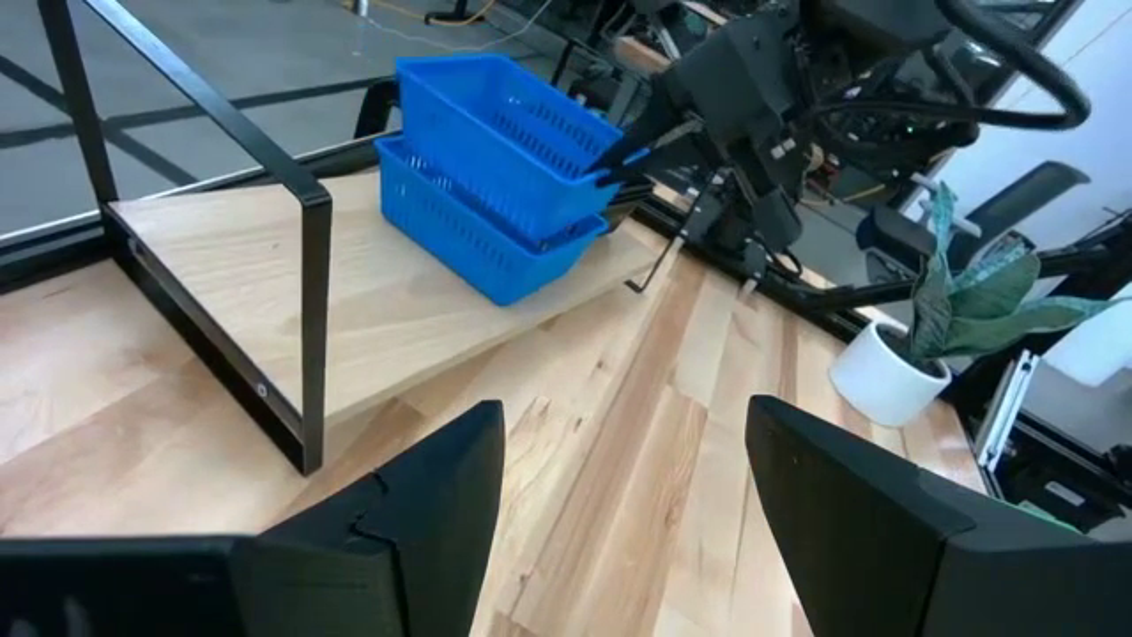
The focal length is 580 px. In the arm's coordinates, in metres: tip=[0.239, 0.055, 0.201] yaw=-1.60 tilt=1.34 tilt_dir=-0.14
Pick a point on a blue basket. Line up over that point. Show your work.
Blue basket: at (504, 266)
Going straight down, the gripper lands: below the image
Error right in the image: about -0.005 m
Error up in the image: about 0.262 m
Image right, in the arm's axes = (cos(yaw), sin(yaw)) = (cos(-1.60), sin(-1.60)) = (-0.029, -1.000)
Image up, in the arm's axes = (-sin(yaw), cos(yaw)) = (1.000, -0.029)
Move = error right * image right + error up * image up = -0.005 * (-0.029, -1.000) + 0.262 * (1.000, -0.029) = (0.262, -0.003) m
Target = tip + move = (0.239, 0.055) + (0.262, -0.003) = (0.501, 0.052) m
Length of the move = sqrt(0.262^2 + (-0.003)^2) = 0.262 m
Already lined up (within 0.02 m)? 0.262 >= 0.02, so no
